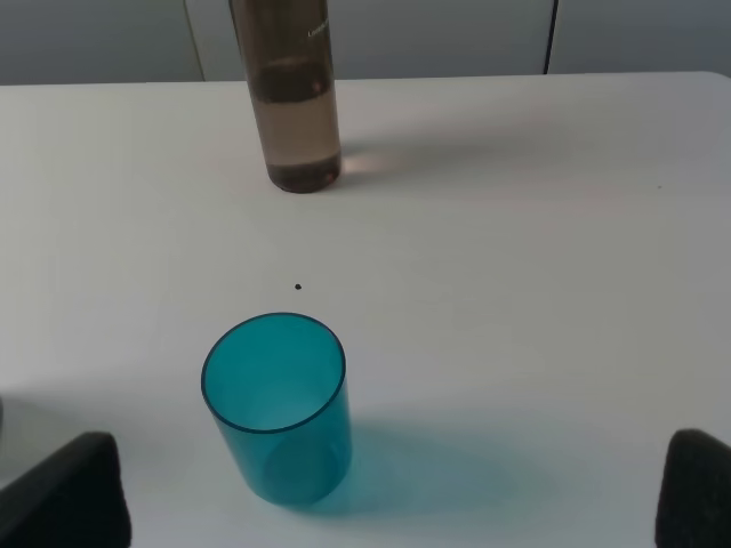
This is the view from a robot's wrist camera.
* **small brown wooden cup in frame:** no
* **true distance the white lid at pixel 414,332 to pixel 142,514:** not in this picture
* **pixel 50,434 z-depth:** 422 mm
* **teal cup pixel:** 280,409
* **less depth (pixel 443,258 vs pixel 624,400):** pixel 624,400
